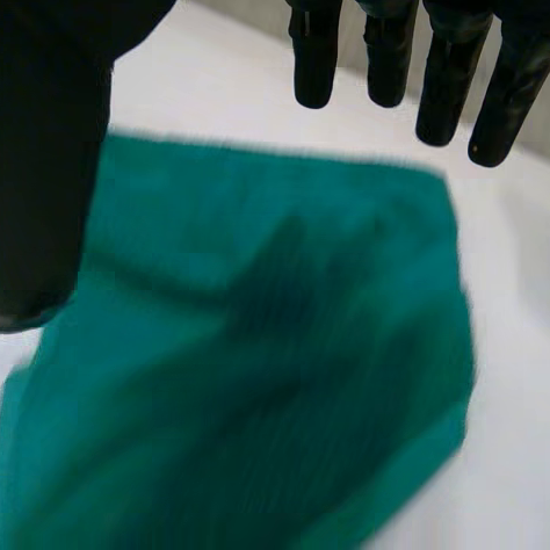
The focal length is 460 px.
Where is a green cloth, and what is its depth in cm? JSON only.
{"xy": [250, 381], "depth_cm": 21.6}
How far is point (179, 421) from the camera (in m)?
0.192
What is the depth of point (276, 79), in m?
0.572
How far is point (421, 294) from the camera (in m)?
0.303
